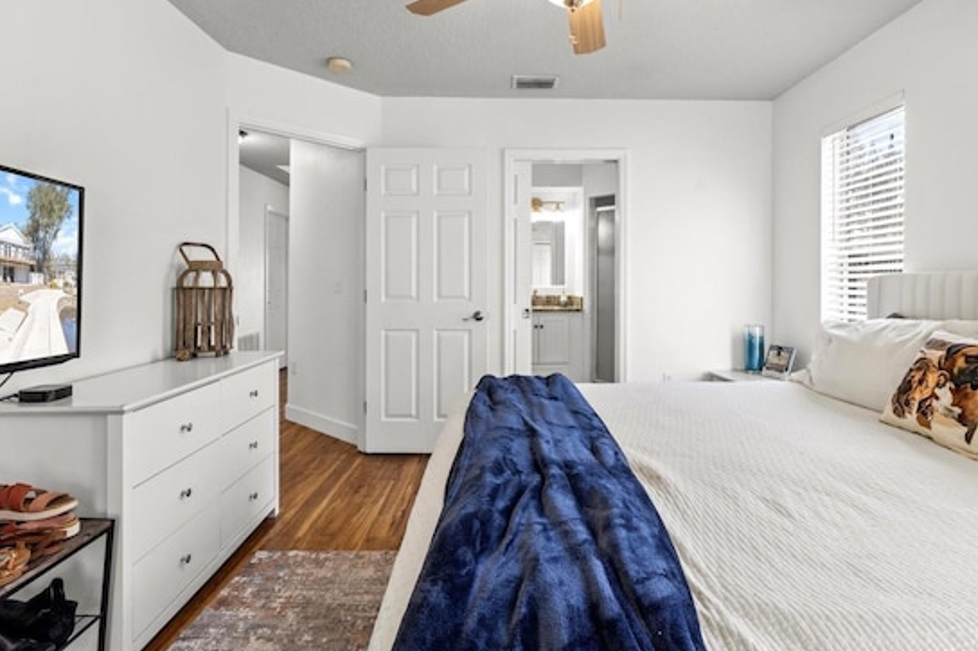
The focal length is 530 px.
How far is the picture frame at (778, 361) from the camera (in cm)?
368.0
